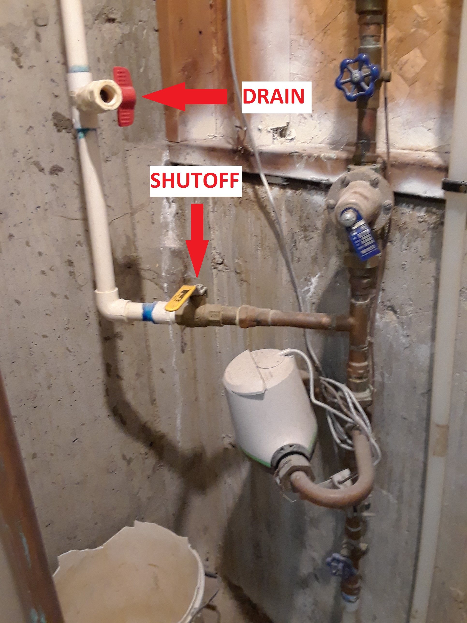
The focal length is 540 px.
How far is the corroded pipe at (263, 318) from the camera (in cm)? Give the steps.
Edge pixels: (175, 314), (351, 318)
Physical size ≈ 24.9 cm
Size in pixels = √((351 − 175)² + (318 − 314)²) = 176 px
Distance = focal length × physical size / size in pixels = 540 × 24.9 / 176 = 76.4 cm
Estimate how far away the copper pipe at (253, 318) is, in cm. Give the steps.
Edge pixels: (175, 314), (352, 324)
Physical size ≈ 25.0 cm
Size in pixels = √((352 − 175)² + (324 − 314)²) = 177 px
Distance = focal length × physical size / size in pixels = 540 × 25.0 / 177 = 76.3 cm
